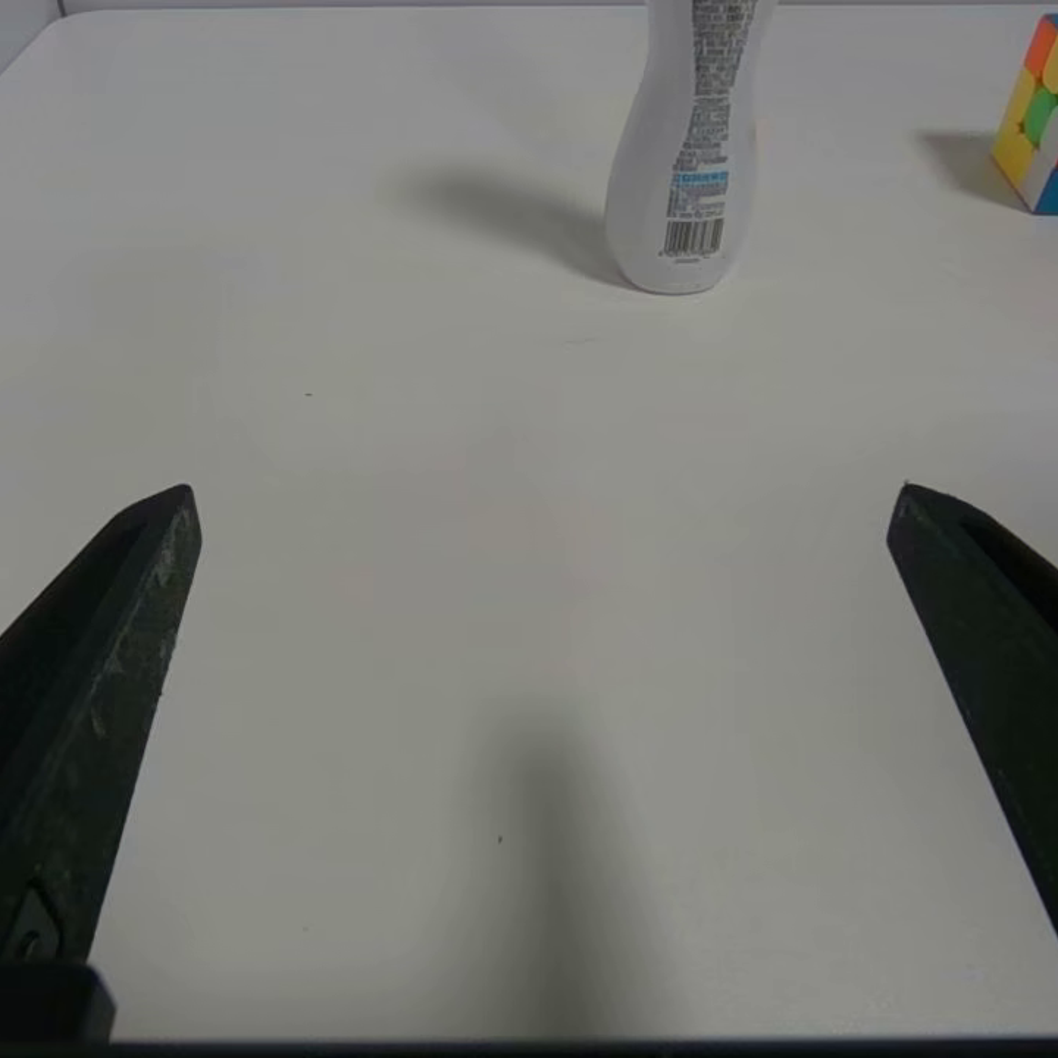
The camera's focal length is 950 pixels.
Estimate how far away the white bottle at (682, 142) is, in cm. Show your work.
True size ≈ 4.8 cm
Edge pixels: (622, 134), (753, 152)
Size in pixels = √((753 - 622)² + (152 - 134)²) = 132 px
Depth = focal length · true size / size in pixels = 950 · 4.8 / 132 = 34.5 cm
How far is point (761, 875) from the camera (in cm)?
22.0
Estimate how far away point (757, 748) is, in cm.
24.2
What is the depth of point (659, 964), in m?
0.206
